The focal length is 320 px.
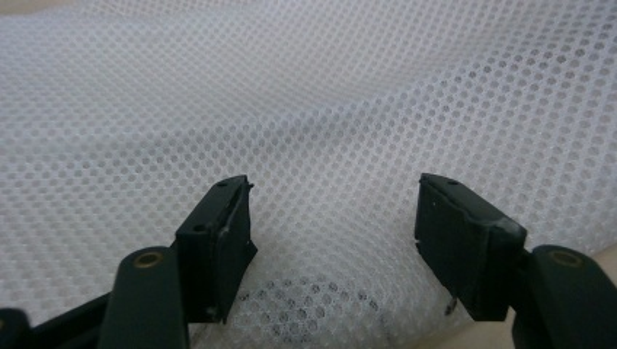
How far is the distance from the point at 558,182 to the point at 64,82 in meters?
0.216

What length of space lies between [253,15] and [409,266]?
5.97 inches

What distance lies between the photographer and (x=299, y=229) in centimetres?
11.4

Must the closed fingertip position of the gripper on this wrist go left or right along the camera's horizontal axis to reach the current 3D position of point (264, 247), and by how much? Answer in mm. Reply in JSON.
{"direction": "left", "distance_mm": 25}

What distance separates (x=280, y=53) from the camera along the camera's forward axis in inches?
6.55

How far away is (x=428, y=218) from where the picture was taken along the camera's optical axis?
0.303ft

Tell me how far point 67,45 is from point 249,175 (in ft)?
0.423

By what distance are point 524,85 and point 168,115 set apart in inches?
5.82

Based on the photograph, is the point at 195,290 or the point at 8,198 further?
the point at 8,198

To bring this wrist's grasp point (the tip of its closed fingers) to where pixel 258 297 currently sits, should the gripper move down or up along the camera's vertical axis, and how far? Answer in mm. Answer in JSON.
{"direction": "down", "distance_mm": 29}

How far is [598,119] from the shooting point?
0.332 feet

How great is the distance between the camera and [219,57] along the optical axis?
0.541 ft

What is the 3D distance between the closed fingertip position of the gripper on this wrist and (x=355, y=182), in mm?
16

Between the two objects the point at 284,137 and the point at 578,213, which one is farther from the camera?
the point at 284,137

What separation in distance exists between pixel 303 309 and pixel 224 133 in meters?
0.078

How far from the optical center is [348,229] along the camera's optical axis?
0.371ft

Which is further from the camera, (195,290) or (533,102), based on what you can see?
(533,102)

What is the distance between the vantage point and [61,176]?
0.427 ft

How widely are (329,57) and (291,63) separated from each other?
0.020m

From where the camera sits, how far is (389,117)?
13.5cm

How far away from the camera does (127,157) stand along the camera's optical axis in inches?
5.14

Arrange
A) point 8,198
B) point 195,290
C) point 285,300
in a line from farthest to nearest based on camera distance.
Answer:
point 8,198
point 285,300
point 195,290

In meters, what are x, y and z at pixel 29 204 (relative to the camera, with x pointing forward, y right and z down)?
(0.121, -0.108, 0.011)

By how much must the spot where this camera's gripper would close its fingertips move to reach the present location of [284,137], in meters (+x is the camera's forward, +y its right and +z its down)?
(0.019, -0.020, -0.023)

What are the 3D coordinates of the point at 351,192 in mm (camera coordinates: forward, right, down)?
(123, 17, 7)

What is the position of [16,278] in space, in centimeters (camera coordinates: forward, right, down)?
(9.7, -9.0, 3.2)

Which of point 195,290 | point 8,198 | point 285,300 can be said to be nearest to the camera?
point 195,290
